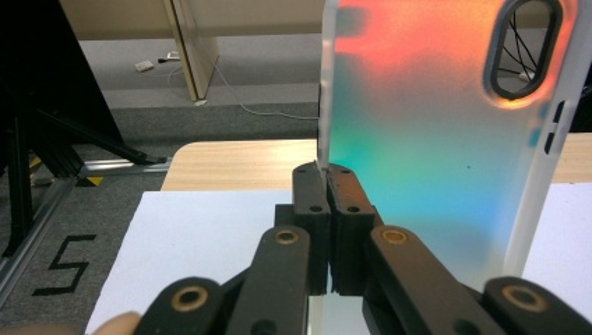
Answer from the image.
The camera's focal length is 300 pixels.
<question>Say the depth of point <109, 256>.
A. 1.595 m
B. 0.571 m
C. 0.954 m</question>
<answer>C.</answer>
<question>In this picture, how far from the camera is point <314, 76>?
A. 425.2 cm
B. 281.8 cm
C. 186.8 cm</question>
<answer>C.</answer>
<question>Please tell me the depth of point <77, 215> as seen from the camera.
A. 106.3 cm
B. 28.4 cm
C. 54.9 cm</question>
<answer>A.</answer>
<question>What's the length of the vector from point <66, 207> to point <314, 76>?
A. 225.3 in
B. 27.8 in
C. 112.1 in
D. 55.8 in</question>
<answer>D.</answer>
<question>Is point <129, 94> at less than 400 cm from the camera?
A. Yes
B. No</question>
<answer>A.</answer>
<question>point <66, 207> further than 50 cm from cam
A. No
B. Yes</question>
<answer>B.</answer>
